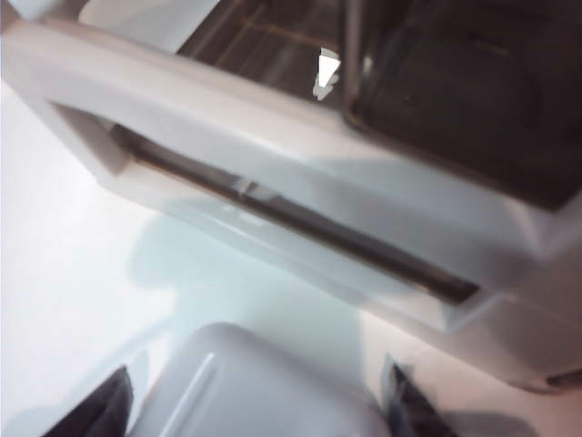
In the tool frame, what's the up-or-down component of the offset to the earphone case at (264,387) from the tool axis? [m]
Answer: down: 0.011
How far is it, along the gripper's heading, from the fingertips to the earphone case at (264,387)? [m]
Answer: 0.008
